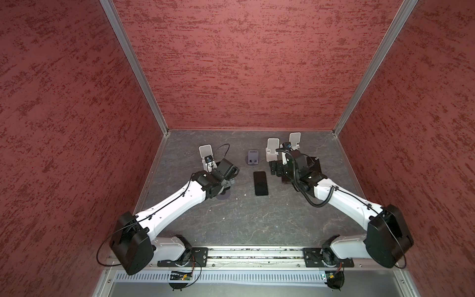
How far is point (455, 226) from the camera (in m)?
0.570
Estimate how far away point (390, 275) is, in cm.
73.5
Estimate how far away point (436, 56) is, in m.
0.631
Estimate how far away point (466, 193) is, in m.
0.541
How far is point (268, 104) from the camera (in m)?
1.094
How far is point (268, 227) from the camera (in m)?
0.838
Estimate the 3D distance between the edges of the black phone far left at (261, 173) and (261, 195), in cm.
12.6
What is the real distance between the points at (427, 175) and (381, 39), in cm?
62.7
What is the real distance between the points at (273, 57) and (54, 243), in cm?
107.3
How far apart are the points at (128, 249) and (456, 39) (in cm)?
111.2
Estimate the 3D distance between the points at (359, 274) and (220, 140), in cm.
95.8
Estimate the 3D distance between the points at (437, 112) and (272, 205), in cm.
72.9
